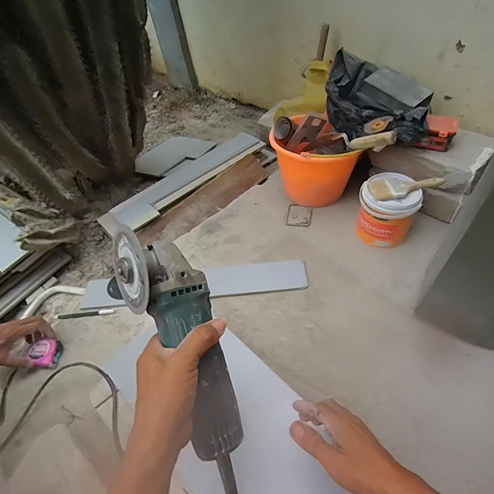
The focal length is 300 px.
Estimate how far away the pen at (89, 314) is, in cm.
78.2
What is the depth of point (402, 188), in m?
0.808
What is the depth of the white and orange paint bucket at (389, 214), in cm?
87.9
